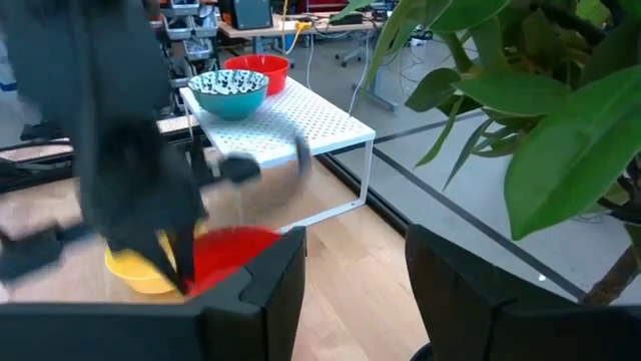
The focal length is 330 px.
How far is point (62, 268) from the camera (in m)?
0.43
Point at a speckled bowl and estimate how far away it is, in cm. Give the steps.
Pixel: (232, 96)
Opposite edges: (194, 95), (265, 95)
Span in the image = 265 - 194 = 71 px
True span ≈ 10.0 cm
Distance = focal length × true span / span in the image = 330 × 10.0 / 71 = 46.5 cm
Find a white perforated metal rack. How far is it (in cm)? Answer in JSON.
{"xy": [294, 111], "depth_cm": 53.8}
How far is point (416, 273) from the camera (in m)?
0.09
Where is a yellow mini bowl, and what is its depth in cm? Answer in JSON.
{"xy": [127, 265], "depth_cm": 40.6}
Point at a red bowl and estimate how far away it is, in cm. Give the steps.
Pixel: (267, 64)
Opposite edges: (225, 65), (286, 78)
Span in the image = √((286 - 225)² + (78 - 65)²) = 62 px
True span ≈ 12.3 cm
Distance = focal length × true span / span in the image = 330 × 12.3 / 62 = 65.5 cm
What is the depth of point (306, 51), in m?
4.21
